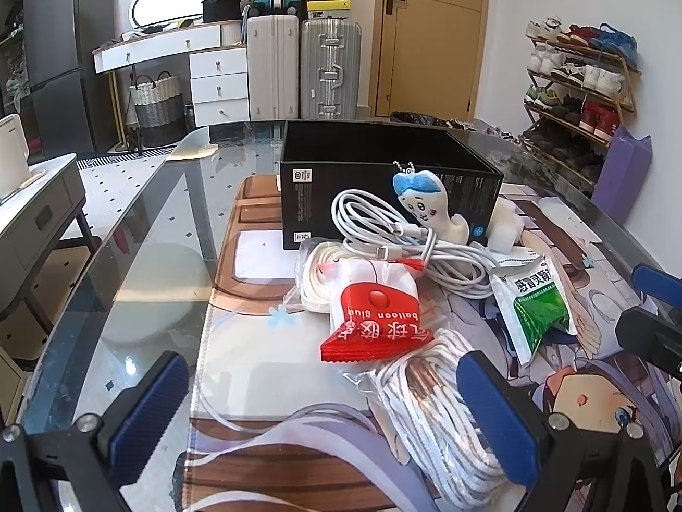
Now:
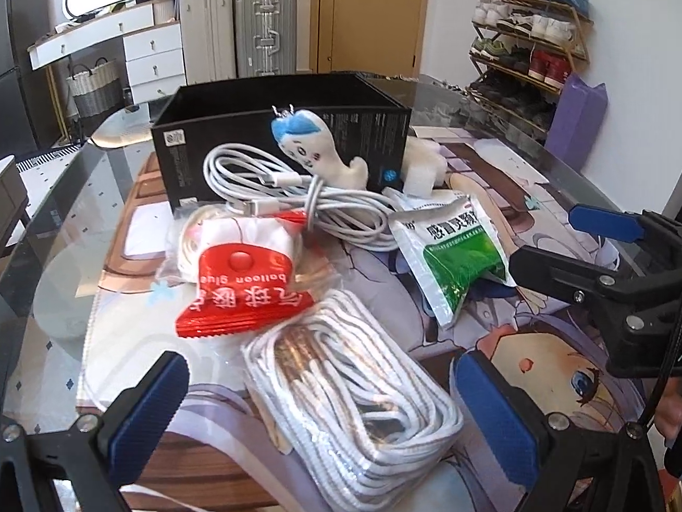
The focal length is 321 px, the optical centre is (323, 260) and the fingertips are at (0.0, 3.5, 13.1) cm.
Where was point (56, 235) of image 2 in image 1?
[141, 243]
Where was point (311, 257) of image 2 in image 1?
[421, 300]
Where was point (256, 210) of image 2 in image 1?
[385, 255]
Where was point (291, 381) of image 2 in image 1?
[420, 402]
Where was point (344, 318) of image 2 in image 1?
[456, 353]
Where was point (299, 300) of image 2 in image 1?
[426, 336]
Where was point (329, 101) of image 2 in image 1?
[436, 161]
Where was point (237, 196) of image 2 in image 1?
[363, 239]
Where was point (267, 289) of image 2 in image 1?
[404, 325]
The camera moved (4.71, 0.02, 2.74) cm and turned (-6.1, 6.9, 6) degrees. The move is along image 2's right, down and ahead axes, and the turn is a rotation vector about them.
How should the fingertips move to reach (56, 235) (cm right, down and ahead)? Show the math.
Same point in image 1: (141, 243)
Lens distortion: too large to triangulate
Depth: about 20.9 cm
Right of the camera: about -23.7 cm
Down from the camera: about -2.1 cm
Offset = (right, down, depth) - fingertips = (-23.7, -2.1, 20.9) - (0.0, 3.5, 13.1) = (-23.7, -5.6, 7.8) cm
Between the fingers? no
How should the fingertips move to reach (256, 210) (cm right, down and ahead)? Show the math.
Same point in image 1: (385, 255)
Lens distortion: small
With the camera's turn undone = (385, 255) rotated by (6.1, -6.9, -6) degrees = (343, 217)
Shift in x = 343 - 256 = 87 px
Pixels from centre = 343 - 323 = 20 px
Depth = (focal length * move right - pixels from centre * move ahead) / shift = (321 * 4.71 - 20 * 2.74) / 87 = (1511.91 - 54.8) / 87 = 1457.11 / 87 = 16.7 cm
Right of the camera = (x - centre x) * depth / focal length = (256 - 323) * 16.7 / 321 = -3.5 cm
Down from the camera = (y - centre y) * depth / focal length = (210 - 260) * 16.7 / 321 = -2.6 cm
Offset = (right, down, depth) - fingertips = (-3.5, -2.6, 16.7) - (0.0, 3.5, 13.1) = (-3.5, -6.1, 3.6) cm
Between the fingers? no
